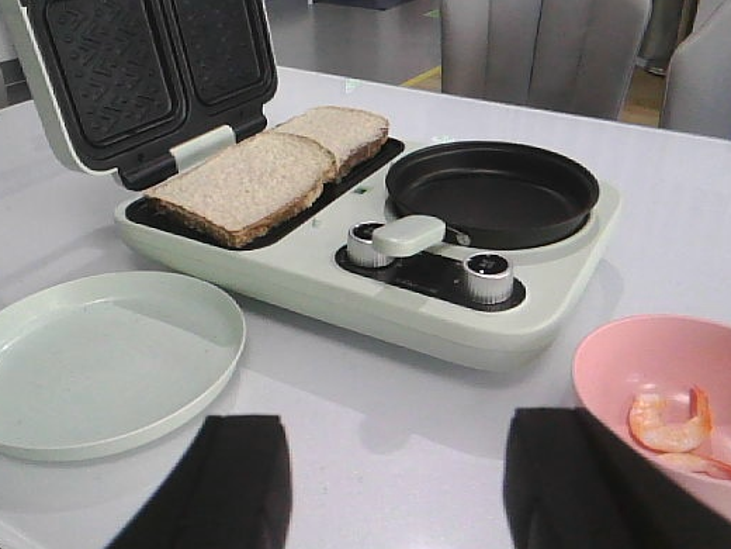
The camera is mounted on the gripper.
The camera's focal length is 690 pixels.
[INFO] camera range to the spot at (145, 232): 52.4 cm
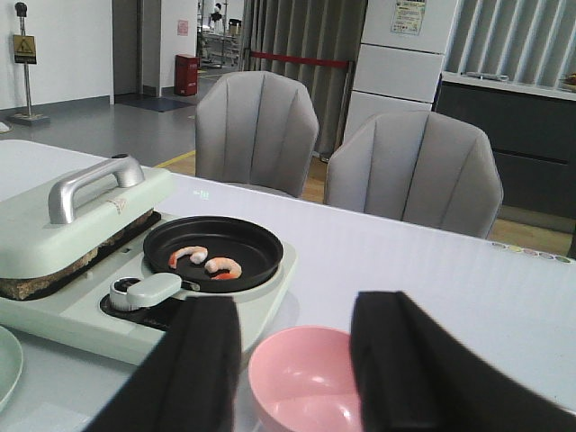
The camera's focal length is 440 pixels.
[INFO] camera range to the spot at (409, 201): 133.2 cm
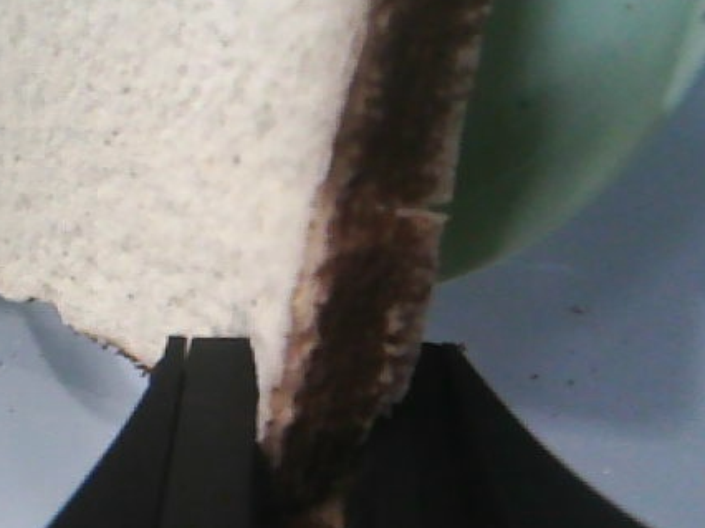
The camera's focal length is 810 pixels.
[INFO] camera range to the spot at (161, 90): 12.7 cm
